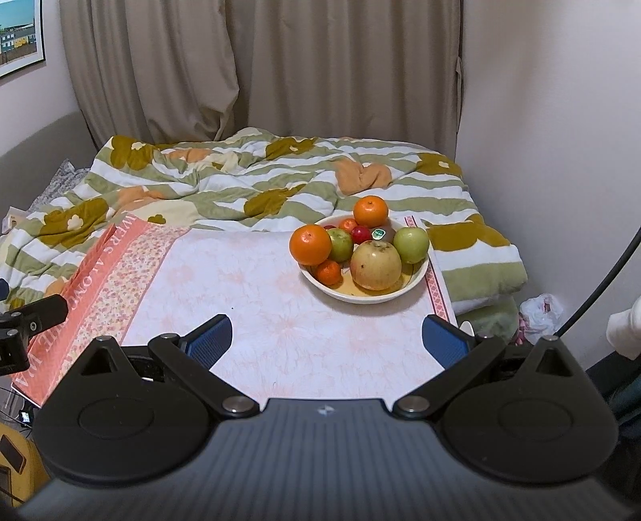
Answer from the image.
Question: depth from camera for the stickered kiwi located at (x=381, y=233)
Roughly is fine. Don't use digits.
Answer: forty-six centimetres

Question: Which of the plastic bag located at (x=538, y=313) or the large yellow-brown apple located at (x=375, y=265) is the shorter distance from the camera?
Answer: the large yellow-brown apple

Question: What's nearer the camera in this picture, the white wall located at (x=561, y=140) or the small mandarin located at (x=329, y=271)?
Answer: the small mandarin

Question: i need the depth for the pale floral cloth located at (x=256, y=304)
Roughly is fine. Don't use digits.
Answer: forty-one centimetres

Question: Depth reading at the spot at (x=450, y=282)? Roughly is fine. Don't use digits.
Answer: sixty centimetres

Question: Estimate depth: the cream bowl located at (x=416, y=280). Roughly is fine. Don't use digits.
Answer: thirty-nine centimetres

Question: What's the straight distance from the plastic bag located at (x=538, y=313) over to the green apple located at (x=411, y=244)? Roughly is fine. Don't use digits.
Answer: fifty-eight centimetres

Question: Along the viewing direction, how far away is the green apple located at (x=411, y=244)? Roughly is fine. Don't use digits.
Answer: forty-two centimetres

